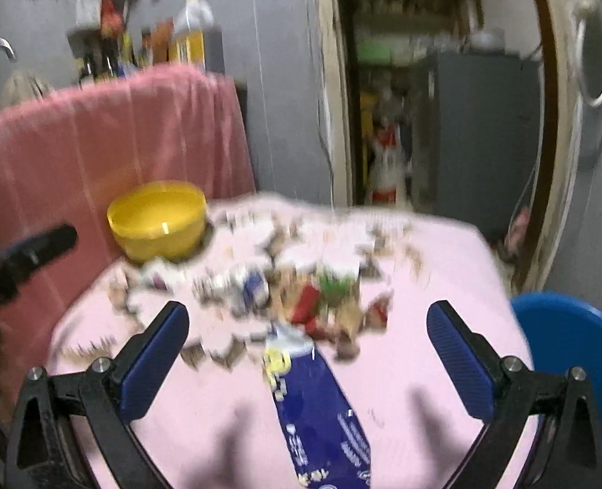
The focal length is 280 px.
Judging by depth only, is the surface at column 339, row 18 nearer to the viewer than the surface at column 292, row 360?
nope
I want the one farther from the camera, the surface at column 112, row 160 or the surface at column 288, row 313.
It's the surface at column 112, row 160.
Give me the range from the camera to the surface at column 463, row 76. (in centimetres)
Looks like 76.1 cm.
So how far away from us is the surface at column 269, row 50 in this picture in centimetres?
About 58.5 cm from the camera.
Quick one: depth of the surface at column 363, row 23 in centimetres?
Roughly 140.2 cm from the viewpoint.
